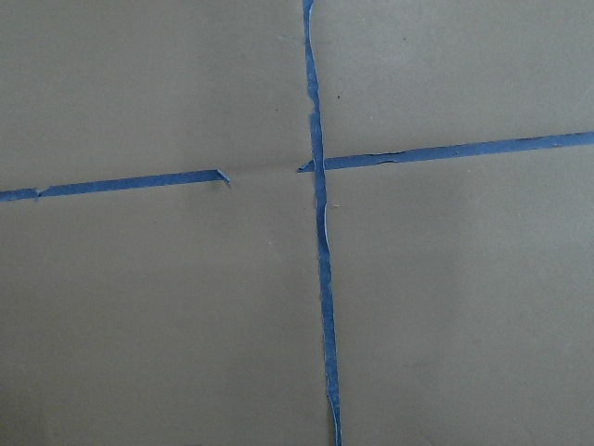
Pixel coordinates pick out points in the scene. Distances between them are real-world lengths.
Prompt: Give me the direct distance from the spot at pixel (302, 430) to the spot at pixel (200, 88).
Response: ~31.0 cm

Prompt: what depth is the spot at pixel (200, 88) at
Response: I'd say 39.1 cm.

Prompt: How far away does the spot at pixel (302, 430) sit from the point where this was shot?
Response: About 35.5 cm.

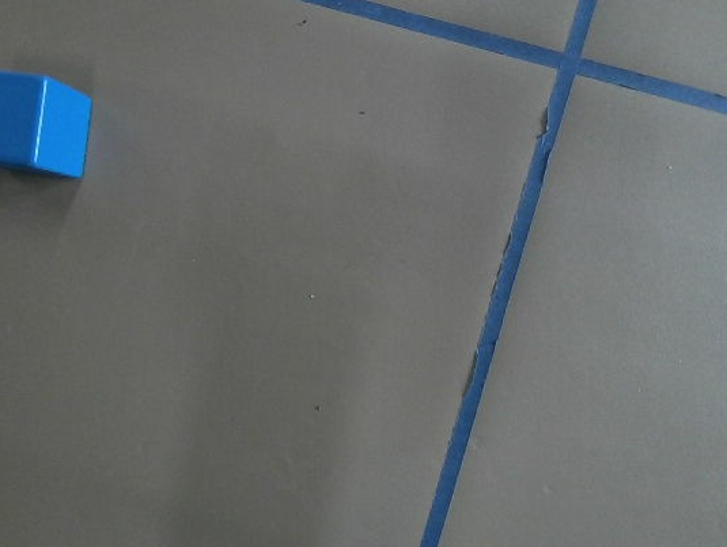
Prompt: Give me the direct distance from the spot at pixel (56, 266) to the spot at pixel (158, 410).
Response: ~10.8 cm

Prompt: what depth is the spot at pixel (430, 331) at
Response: I'd say 37.1 cm.

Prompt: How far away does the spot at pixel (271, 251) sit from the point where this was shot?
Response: About 37.9 cm.

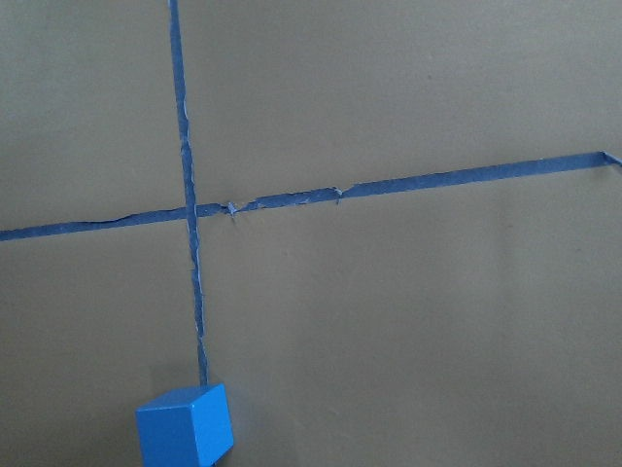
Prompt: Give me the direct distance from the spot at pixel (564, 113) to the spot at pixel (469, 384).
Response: ~19.6 cm

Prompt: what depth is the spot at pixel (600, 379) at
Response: I'd say 29.3 cm.

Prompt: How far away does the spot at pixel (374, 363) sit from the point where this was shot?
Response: About 33.3 cm.

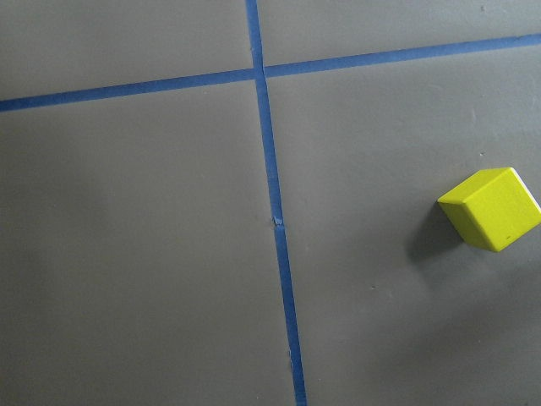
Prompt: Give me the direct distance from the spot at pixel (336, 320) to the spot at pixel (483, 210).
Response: ~15.4 cm

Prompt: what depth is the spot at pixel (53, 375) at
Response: I'd say 34.8 cm.

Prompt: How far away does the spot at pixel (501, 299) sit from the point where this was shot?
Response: About 35.5 cm.

